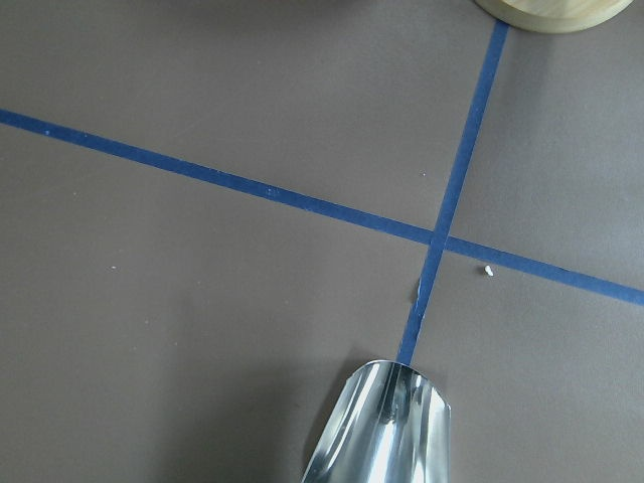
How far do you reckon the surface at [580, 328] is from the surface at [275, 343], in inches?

Approximately 8.4 inches.

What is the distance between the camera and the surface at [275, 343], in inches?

Its depth is about 12.9 inches.

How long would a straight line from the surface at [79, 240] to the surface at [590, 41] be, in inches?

About 15.3 inches apart.

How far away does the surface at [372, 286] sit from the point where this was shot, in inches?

That's 12.9 inches.

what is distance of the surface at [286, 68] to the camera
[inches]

13.0 inches.

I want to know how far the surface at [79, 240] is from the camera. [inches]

Close to 13.1 inches.

